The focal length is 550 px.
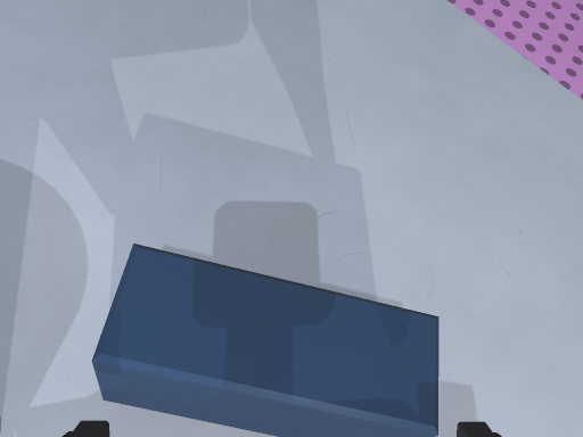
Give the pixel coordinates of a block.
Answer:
[265,353]

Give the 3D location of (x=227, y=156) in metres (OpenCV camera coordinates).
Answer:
(-0.023, -0.023, 0.201)

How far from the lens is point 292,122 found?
216 millimetres

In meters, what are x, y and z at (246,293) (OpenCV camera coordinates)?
(-0.011, 0.018, 0.132)

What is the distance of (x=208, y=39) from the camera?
0.753 feet

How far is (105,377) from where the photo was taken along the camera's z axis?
12.8 centimetres

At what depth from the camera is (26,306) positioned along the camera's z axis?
15.9 centimetres

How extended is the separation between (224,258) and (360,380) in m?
0.069

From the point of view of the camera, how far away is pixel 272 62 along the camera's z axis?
0.231 meters

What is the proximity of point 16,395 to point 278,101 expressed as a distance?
13.7 centimetres

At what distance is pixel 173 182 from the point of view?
191mm

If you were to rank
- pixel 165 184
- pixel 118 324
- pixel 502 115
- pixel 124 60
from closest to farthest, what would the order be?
pixel 118 324
pixel 165 184
pixel 124 60
pixel 502 115

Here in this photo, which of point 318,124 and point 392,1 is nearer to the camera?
point 318,124

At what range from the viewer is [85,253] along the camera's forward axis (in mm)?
171

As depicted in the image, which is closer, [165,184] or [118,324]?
[118,324]

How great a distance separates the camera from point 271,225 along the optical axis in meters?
0.191

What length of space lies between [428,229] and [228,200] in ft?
0.244

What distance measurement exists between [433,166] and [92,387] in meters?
0.147
